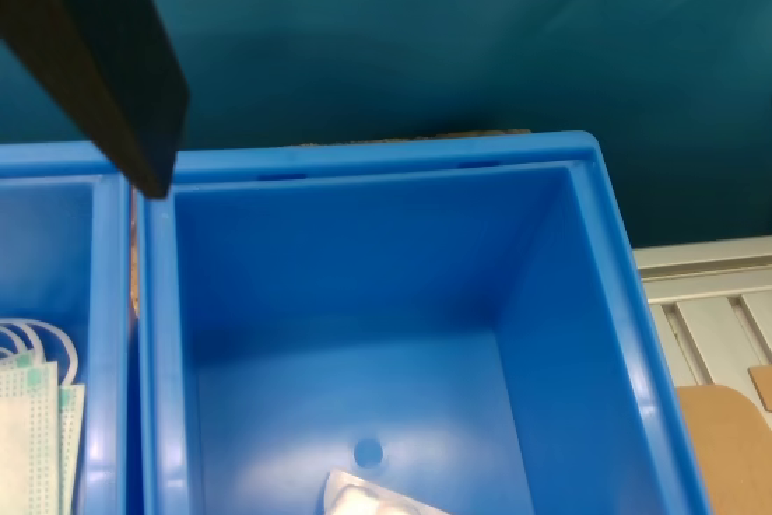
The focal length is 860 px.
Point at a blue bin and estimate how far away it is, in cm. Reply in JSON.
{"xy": [409, 315], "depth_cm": 38.3}
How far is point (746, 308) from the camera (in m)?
0.474
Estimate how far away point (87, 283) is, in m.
0.314
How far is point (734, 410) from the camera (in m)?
0.425
